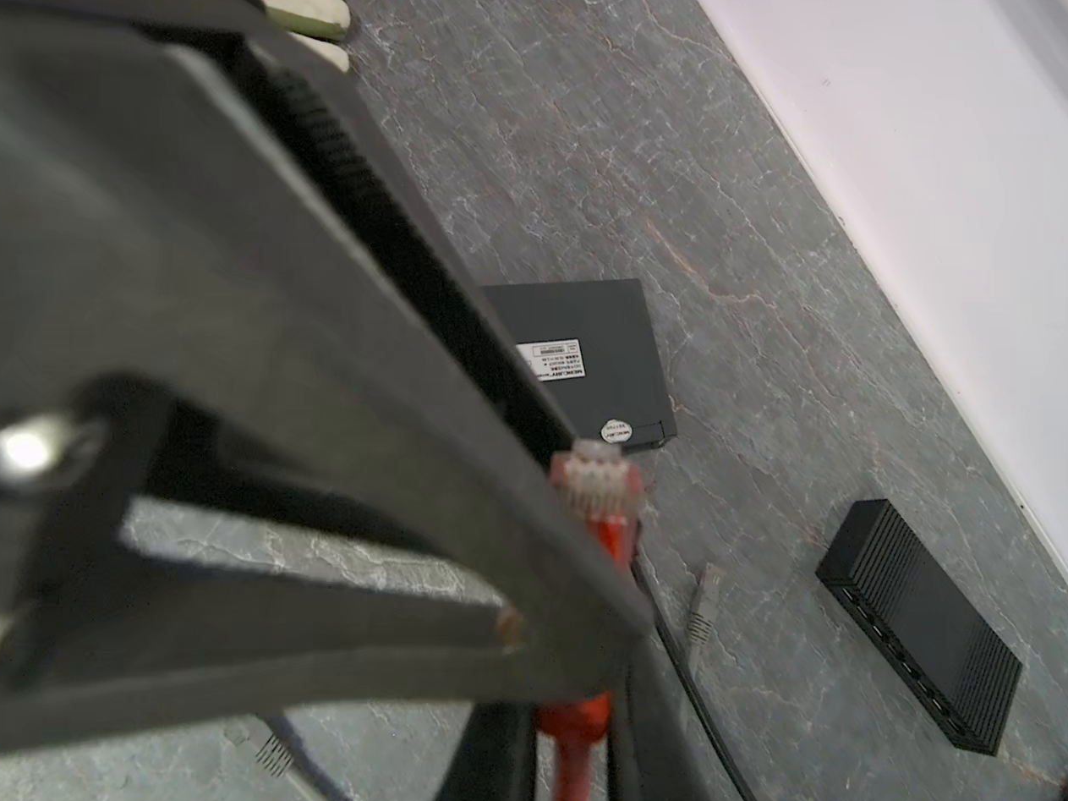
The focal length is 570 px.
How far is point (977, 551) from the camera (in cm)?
44.5
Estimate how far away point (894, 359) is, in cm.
48.3
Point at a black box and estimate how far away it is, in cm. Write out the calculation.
Position in the image: (880, 571)
Endpoints: (887, 659), (964, 596)
Size in pixels = √((964 - 887)² + (659 - 596)²) = 99 px
True size ≈ 6.9 cm
Depth = focal length × true size / size in pixels = 570 × 6.9 / 99 = 39.7 cm
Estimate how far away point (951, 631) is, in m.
0.37
